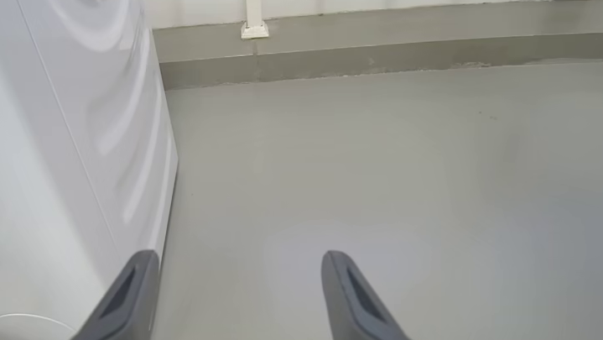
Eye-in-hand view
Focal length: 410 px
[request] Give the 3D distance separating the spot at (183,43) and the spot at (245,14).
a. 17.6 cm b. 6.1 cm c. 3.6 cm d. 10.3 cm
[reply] a
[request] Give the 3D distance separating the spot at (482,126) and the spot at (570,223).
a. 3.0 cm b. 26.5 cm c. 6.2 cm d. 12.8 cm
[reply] b
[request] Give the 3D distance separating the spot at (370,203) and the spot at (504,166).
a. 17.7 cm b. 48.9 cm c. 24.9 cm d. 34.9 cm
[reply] c
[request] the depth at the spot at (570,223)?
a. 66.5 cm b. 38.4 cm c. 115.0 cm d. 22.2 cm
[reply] a
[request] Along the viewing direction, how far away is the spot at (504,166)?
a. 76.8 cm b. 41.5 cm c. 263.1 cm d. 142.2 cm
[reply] a
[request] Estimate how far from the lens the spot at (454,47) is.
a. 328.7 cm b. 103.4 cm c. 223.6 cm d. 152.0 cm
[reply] b
